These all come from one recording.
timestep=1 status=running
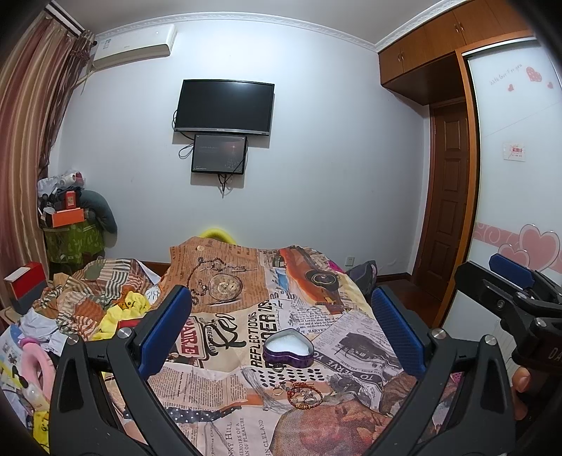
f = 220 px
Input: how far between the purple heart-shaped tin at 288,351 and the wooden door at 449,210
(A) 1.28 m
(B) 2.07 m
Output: B
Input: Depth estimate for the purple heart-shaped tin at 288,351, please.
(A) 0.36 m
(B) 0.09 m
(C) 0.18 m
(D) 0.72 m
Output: A
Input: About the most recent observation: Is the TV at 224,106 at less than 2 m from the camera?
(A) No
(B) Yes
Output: B
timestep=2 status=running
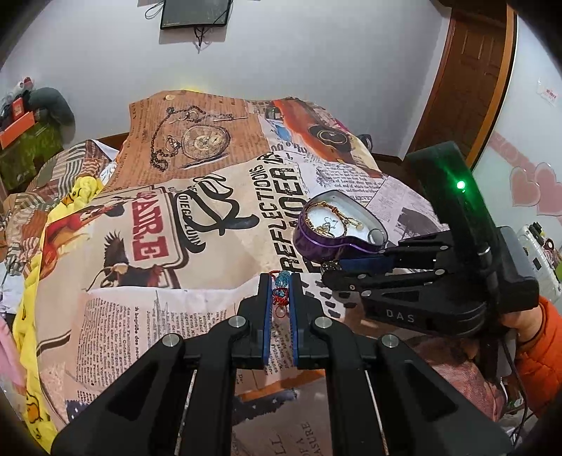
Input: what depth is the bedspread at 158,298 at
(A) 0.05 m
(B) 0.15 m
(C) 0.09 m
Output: B
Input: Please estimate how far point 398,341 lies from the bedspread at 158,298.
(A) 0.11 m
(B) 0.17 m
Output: B
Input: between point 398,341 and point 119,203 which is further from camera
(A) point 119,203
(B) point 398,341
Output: A
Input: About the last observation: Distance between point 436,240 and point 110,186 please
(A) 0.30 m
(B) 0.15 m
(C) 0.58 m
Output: C
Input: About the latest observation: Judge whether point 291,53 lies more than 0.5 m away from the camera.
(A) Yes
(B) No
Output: A
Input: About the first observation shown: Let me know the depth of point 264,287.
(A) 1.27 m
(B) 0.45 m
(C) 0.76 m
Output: C
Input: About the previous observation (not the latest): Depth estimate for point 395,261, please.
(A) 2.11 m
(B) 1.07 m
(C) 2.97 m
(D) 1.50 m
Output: A
